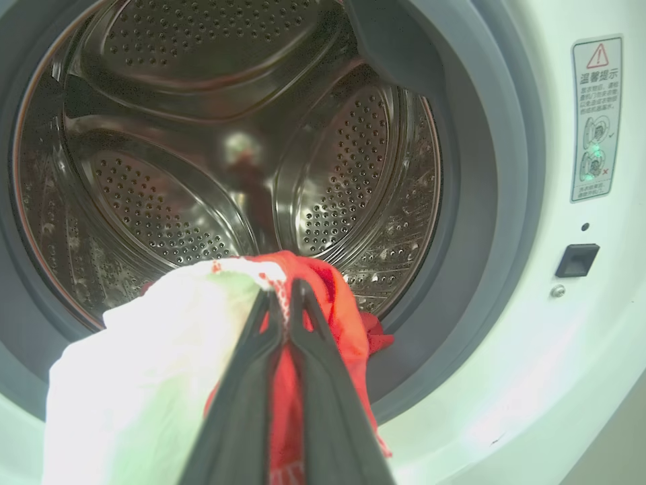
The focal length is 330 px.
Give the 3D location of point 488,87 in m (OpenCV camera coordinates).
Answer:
(0.073, -0.068, 0.154)

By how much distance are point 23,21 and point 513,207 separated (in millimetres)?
246

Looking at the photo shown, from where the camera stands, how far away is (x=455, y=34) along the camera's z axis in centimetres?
14.1

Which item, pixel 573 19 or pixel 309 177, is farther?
pixel 309 177

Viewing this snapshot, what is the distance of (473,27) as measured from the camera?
140mm

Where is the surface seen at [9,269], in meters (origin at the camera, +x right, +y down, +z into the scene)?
(-0.193, 0.016, 0.175)

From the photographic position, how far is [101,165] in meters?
0.460

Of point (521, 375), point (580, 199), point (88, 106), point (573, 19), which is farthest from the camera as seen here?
point (88, 106)

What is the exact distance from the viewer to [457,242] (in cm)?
22.2

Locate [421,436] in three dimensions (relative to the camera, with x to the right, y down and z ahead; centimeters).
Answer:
(8.0, 15.8, 26.4)

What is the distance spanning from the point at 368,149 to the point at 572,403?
0.388 metres

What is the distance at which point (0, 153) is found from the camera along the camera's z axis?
0.168 meters

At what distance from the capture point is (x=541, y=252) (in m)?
0.206

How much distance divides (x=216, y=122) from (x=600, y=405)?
52.0cm

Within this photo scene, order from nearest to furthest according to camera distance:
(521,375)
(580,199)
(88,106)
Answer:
(580,199)
(521,375)
(88,106)

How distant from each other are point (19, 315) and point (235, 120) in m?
0.371

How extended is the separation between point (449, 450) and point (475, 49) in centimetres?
28.3

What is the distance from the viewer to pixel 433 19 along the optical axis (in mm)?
138

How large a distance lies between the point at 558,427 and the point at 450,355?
5.25 inches

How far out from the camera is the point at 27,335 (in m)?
0.177

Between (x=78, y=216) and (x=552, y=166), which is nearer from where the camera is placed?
(x=552, y=166)

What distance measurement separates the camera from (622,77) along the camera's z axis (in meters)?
0.167

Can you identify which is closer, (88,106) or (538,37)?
(538,37)
